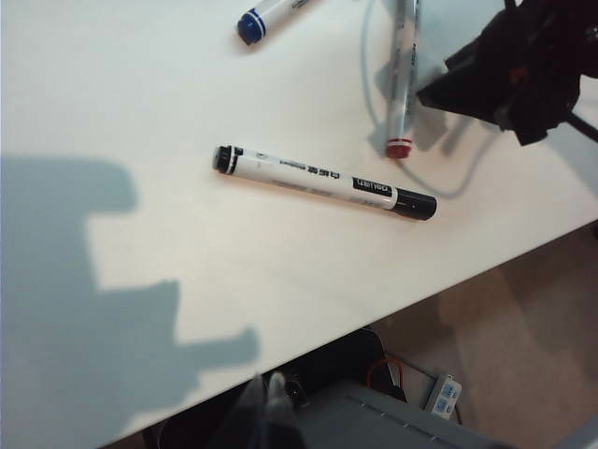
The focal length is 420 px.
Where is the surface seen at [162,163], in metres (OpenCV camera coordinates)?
(-0.077, -0.033, 0.227)

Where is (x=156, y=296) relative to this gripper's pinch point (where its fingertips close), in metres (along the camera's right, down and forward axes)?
(-0.070, 0.000, 0.129)

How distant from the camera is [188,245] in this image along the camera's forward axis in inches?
9.08

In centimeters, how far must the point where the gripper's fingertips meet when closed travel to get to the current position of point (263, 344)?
15.5

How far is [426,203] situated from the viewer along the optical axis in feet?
0.908

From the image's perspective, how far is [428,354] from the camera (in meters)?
1.247

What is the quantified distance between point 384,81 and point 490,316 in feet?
4.092

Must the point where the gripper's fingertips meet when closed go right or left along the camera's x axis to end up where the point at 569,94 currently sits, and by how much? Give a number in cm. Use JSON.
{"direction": "right", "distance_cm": 13.2}

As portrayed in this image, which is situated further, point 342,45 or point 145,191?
point 342,45

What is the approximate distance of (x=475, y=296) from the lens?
4.342ft

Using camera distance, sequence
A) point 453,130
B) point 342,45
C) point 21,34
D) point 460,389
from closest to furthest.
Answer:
point 21,34, point 342,45, point 453,130, point 460,389

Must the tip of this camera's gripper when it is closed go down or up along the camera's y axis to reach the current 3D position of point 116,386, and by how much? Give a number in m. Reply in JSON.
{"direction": "down", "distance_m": 0.044}

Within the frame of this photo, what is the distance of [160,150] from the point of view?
22.6 centimetres

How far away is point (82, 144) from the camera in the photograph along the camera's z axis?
0.697 feet

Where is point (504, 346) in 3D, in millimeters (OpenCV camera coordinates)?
(630, 387, 1364)

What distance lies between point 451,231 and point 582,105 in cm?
17.5

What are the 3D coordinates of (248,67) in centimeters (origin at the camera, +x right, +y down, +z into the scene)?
(-3.4, -9.1, 24.6)

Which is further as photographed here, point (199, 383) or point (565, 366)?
point (565, 366)

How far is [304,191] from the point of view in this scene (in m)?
0.255

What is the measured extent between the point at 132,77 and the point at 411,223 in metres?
0.190

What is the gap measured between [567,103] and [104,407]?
0.268 metres

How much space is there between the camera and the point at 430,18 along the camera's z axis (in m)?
0.297

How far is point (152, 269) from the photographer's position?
0.734 ft

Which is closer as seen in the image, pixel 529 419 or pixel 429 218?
pixel 429 218

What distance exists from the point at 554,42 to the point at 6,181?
0.853 feet

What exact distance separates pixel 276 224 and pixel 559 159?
9.65 inches

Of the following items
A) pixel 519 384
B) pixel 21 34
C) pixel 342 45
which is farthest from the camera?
pixel 519 384
